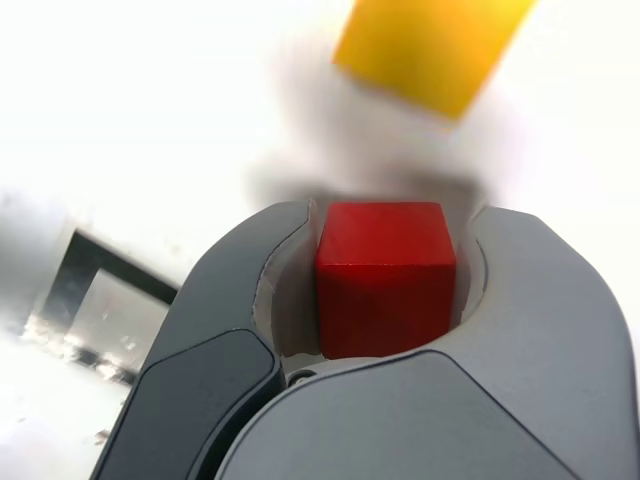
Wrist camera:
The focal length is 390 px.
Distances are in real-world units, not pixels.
1. What is the distance between the spot at (x=588, y=67) and the spot at (x=278, y=85), measured point to point? Reply in plain English.
Just about 0.109 meters.
2. How far apart, point to point, are the spot at (x=92, y=463) and the spot at (x=201, y=86)? Reply in plain English.
About 0.343 meters apart.
3. Tell me the distance from the viewpoint to the spot at (x=92, y=463). Reply in plain English.
The spot at (x=92, y=463) sits about 0.332 meters away.
4. Checking: how far is the spot at (x=312, y=147) from my camera right now? Reply in plain English.
Approximately 0.160 meters.
5. Report the depth value at the spot at (x=542, y=172). Reply in plain English.
Around 0.156 meters.
